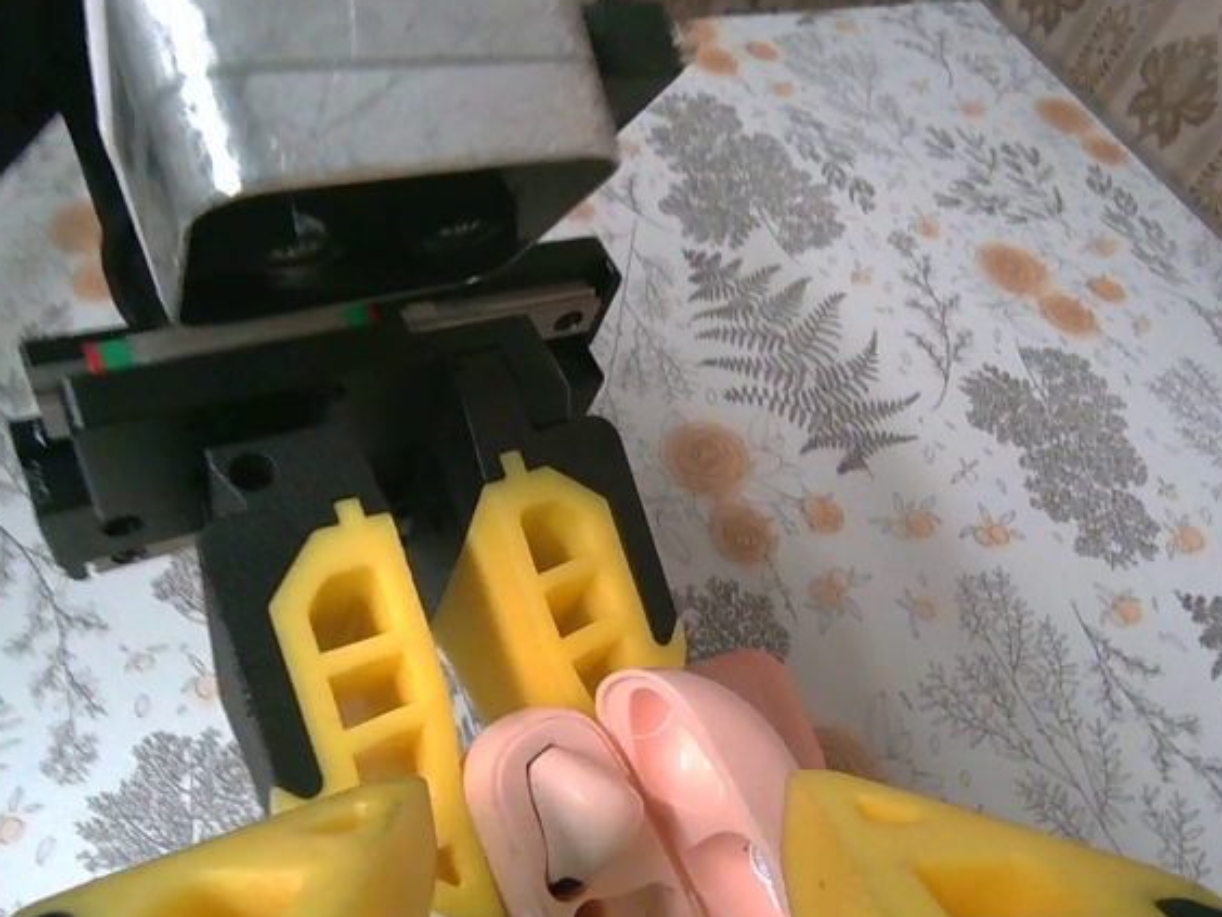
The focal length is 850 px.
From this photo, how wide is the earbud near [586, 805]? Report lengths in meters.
It measures about 0.013 m.
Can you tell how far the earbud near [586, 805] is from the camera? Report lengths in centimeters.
It's roughly 10.8 cm from the lens.
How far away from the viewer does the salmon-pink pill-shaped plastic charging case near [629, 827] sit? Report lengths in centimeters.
Maybe 11.0 cm.
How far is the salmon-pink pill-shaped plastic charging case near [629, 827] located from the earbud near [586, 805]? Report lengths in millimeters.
Around 7 mm, point to point.
